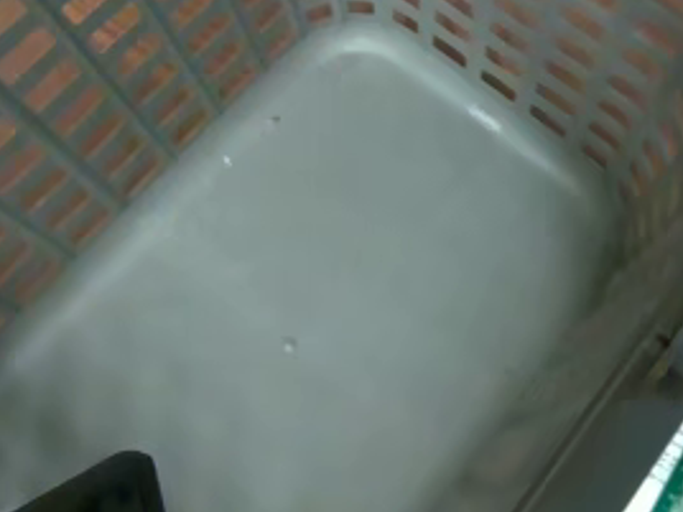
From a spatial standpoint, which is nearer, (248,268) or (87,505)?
(87,505)

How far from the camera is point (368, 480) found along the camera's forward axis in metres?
0.436

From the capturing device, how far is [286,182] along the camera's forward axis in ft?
1.594

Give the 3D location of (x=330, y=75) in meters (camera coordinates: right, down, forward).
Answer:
(-0.005, -0.108, 0.501)

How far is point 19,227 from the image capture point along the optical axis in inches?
16.49

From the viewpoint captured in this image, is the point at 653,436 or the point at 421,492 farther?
the point at 421,492

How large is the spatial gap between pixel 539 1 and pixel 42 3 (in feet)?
0.660

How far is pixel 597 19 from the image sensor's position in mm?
337

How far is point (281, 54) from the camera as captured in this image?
497 mm

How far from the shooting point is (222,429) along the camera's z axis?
0.453 m

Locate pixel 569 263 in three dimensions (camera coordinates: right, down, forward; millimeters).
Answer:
(128, 5, 450)

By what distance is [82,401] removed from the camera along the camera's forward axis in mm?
467

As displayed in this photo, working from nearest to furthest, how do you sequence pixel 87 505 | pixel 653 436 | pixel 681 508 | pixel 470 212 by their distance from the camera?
1. pixel 87 505
2. pixel 653 436
3. pixel 681 508
4. pixel 470 212

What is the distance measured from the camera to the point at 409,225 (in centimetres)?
47.0

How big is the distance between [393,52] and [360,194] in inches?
3.58

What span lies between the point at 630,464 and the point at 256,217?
1.076ft

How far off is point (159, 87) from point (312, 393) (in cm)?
17.4

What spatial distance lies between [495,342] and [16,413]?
24.9 centimetres

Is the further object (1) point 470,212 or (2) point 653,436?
(1) point 470,212

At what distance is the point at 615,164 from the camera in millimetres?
432

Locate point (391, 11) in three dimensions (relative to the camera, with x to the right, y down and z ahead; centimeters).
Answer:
(2.9, -14.2, 47.7)

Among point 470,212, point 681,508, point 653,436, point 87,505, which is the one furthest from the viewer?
point 470,212

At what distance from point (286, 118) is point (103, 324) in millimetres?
150
